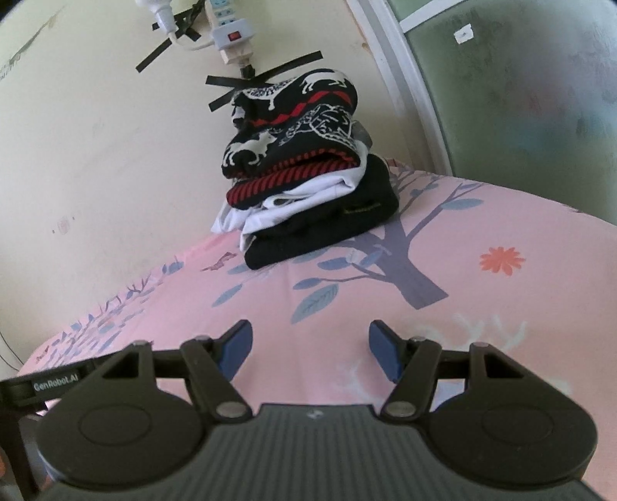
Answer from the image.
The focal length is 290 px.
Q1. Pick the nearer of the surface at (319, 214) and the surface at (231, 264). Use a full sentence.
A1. Looking at the surface at (319, 214) and the surface at (231, 264), the camera sits closer to the surface at (319, 214).

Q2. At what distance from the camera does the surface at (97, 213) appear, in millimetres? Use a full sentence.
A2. The distance from the camera to the surface at (97, 213) is 447 mm.

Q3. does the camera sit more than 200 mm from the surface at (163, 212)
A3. yes

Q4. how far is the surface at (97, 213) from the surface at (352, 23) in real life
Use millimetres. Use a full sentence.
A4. A straight line from the surface at (352, 23) to the surface at (97, 213) would be 634 mm long.

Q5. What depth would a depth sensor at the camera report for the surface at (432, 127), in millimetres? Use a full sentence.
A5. Looking through the camera, the surface at (432, 127) is about 429 mm away.

